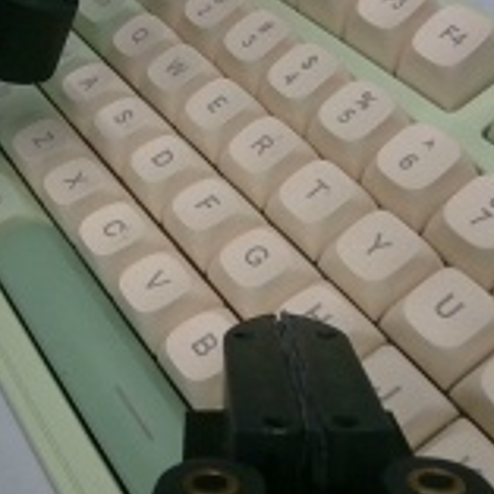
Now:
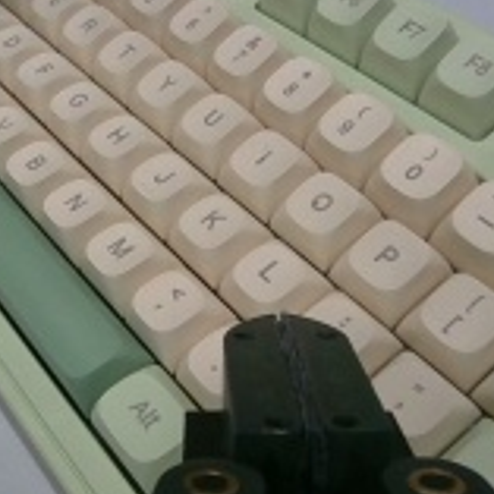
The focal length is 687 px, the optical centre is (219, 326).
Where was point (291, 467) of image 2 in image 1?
on the gripper
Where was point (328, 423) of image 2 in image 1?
on the gripper
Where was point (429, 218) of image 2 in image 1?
out of view
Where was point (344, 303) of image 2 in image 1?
out of view
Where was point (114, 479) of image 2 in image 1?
out of view
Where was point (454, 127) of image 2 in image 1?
out of view
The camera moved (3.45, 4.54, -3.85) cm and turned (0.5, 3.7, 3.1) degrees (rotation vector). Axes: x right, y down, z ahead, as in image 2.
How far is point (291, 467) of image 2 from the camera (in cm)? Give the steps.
In image 1: it moves with the camera, so can't triangulate
Depth by eye ≈ 7.3 cm
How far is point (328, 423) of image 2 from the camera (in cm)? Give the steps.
In image 1: it moves with the camera, so can't triangulate
Depth by eye ≈ 7.2 cm
